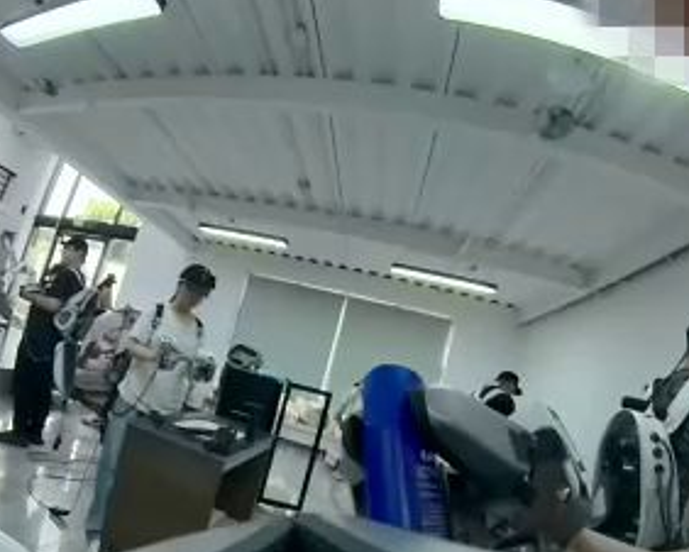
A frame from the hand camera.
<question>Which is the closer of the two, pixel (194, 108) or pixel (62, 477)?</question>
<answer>pixel (62, 477)</answer>
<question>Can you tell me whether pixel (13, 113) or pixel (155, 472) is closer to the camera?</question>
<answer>pixel (155, 472)</answer>
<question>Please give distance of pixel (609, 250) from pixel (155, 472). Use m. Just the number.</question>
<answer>4.00</answer>
